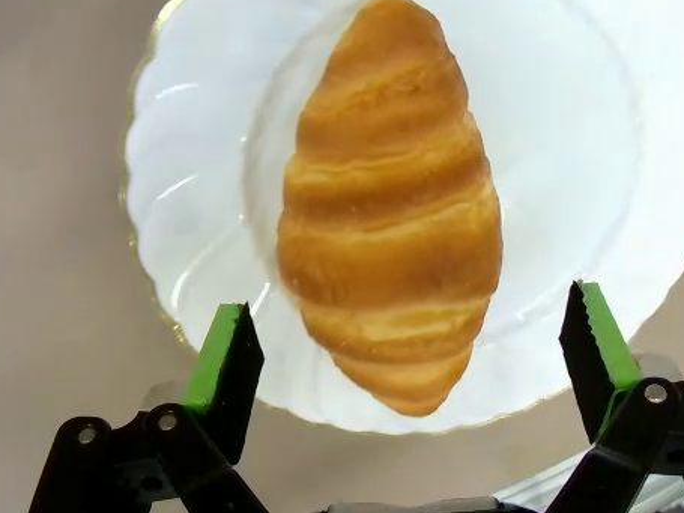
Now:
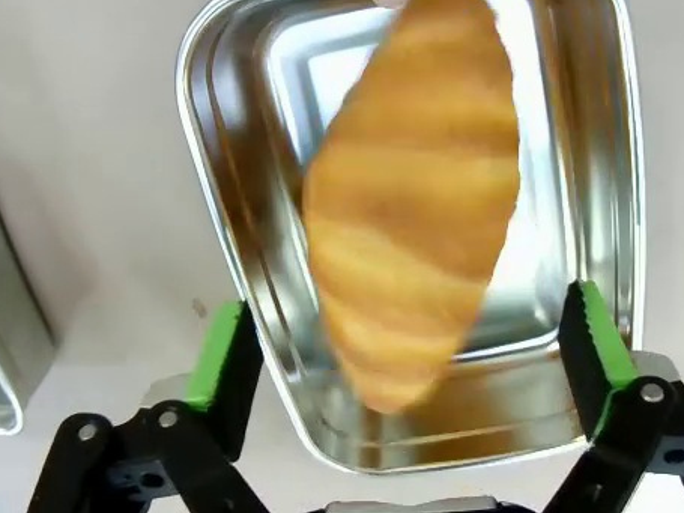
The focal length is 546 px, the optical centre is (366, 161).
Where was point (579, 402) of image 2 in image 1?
on the gripper
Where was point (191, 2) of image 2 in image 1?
out of view
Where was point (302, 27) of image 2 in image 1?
out of view
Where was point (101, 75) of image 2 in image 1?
out of view
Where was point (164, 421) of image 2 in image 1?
on the gripper
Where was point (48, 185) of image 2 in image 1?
out of view
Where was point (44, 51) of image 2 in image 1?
out of view
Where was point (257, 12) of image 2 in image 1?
out of view
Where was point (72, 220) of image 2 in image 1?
out of view
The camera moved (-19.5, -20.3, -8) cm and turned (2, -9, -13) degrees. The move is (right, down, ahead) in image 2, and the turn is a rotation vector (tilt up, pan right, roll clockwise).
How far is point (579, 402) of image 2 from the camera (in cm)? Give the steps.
Match in image 1: it moves with the camera, so can't triangulate
Depth by eye ~ 11.2 cm
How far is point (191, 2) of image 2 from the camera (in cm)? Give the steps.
Match in image 1: out of view, so can't triangulate
Depth by eye ~ 19.3 cm
